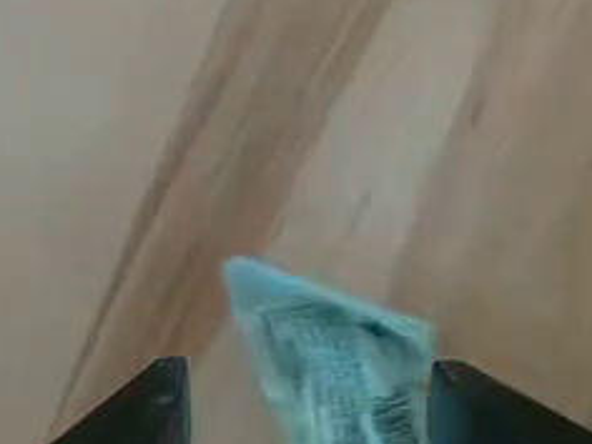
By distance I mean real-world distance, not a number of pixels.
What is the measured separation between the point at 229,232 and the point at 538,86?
0.186ft

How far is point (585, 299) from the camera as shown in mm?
137

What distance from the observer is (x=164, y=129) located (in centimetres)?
13.6

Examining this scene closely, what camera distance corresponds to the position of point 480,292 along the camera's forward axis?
13.6 cm

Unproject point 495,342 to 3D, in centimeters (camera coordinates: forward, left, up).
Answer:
(13.6, -3.3, -2.0)

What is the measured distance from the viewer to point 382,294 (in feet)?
0.446

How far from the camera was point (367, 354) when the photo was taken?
0.439 feet

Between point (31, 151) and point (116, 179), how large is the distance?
0.050 feet

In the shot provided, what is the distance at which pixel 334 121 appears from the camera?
137 mm

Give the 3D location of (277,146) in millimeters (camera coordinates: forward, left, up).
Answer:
(137, 3, 12)

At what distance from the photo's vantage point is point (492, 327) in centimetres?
13.6

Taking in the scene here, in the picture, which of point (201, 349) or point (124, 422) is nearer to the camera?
point (124, 422)

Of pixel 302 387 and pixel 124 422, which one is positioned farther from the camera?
pixel 302 387

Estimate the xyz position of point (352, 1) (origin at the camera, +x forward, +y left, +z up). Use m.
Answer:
(0.139, -0.009, 0.037)

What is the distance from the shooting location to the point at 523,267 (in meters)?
0.137

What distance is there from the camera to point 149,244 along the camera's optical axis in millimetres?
135

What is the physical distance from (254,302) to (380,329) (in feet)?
0.069

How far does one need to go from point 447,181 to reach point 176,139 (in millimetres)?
46

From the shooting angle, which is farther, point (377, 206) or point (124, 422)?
point (377, 206)

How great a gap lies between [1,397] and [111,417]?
57 millimetres

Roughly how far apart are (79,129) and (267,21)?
0.120 feet
